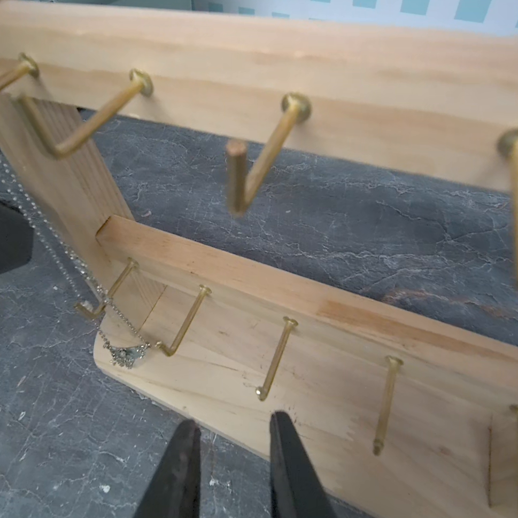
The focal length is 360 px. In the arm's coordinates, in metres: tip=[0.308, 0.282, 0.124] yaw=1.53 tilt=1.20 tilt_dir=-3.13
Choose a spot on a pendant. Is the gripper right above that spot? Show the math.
Pendant: pixel (127, 354)
Going straight down, the gripper lands at: (261, 517)
Gap right in the picture ≈ -0.078 m
Gap up in the picture ≈ 0.074 m
Picture right, in the arm's axes = (cos(yaw), sin(yaw)) = (cos(1.53), sin(1.53)) = (0.041, 0.999)
Picture up, in the arm's axes = (-sin(yaw), cos(yaw)) = (-0.999, 0.041)
Move = gap right · picture right + gap up · picture up = -0.078 · (0.041, 0.999) + 0.074 · (-0.999, 0.041) = (-0.077, -0.075) m
Target = tip + move = (0.308, 0.282) + (-0.077, -0.075) = (0.231, 0.207) m
Length of the move = √((-0.077)² + (-0.075)²) = 0.107 m
Lined up (within 0.02 m)? 0.107 ≥ 0.02, so no
